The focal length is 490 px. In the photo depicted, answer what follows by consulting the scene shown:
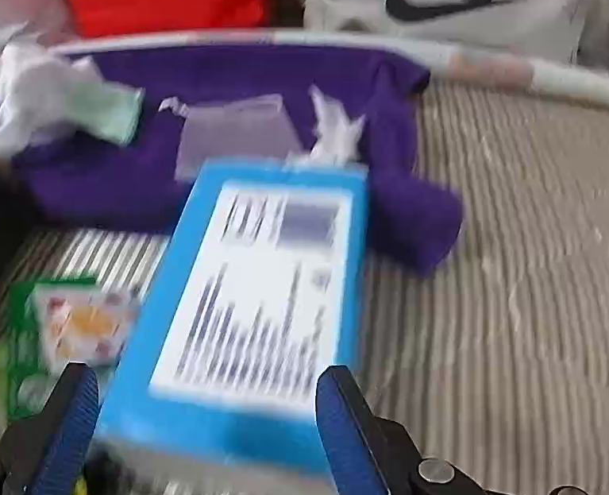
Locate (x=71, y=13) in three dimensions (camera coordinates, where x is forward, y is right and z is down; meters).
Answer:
(0.504, -0.276, -0.295)

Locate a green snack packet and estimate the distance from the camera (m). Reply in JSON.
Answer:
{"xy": [55, 337], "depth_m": 0.214}

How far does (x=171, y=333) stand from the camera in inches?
7.13

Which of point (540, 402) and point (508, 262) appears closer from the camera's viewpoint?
point (540, 402)

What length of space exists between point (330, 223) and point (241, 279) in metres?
0.050

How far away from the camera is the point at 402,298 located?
0.269 m

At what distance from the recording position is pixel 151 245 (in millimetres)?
296

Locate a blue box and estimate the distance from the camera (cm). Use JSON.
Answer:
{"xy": [251, 298], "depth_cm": 19.3}

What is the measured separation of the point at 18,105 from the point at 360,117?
254 mm

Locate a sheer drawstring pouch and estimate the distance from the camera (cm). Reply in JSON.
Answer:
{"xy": [236, 130], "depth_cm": 36.0}

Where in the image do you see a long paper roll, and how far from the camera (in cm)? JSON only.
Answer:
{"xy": [513, 67], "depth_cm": 40.5}

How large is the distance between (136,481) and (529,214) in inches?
11.41

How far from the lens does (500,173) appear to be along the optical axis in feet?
1.134

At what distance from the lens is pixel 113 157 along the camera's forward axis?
34.5 centimetres

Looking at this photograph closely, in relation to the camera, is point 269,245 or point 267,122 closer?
point 269,245

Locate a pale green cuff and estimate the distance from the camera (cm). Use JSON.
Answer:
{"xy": [107, 110], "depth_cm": 36.0}

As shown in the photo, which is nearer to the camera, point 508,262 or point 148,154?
point 508,262

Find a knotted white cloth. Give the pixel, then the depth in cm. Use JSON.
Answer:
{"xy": [337, 130], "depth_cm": 35.1}

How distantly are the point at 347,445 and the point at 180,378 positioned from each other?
0.297 feet

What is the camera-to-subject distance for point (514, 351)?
9.62 inches

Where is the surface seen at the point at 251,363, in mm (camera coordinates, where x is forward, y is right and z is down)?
(173, -18, 42)

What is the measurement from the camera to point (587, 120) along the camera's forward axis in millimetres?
404

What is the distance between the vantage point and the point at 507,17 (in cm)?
40.1
